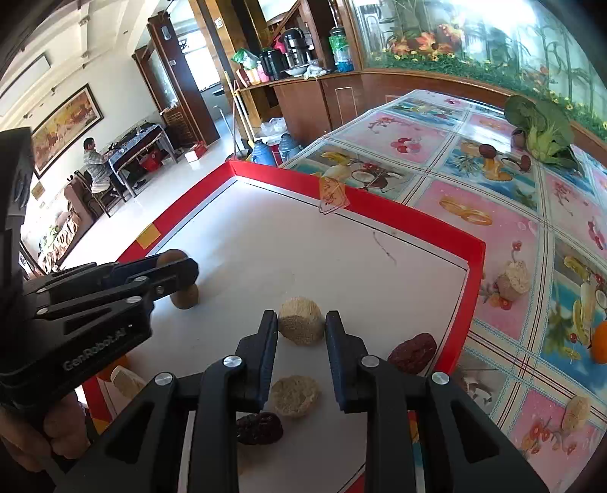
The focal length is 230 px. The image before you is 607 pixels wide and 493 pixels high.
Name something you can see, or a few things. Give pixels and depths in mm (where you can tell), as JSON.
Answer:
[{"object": "leafy green vegetable", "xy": [543, 129]}, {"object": "pale chunk", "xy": [514, 281]}, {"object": "fruit-patterned tablecloth", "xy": [493, 212], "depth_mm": 157}]

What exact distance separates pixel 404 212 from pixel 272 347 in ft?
0.391

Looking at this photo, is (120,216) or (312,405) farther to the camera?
(120,216)

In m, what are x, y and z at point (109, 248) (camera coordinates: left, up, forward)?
(2.128, 0.095, 1.959)

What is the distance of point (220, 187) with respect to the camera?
0.245 m

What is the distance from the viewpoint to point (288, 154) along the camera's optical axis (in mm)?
1450

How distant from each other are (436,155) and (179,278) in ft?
0.962

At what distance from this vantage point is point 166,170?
9.789ft

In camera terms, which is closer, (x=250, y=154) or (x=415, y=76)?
(x=415, y=76)

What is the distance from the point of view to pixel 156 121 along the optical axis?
3.434 metres

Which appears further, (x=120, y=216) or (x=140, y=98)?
(x=140, y=98)

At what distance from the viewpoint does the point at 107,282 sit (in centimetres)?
11.4

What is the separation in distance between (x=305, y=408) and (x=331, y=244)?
0.372 ft

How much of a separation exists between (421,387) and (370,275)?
92 mm

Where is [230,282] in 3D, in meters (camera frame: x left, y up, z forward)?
(0.052, -0.019, 0.167)

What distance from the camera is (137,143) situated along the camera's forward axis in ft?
7.965

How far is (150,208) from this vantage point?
7.223ft

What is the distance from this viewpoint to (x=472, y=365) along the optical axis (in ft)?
0.318
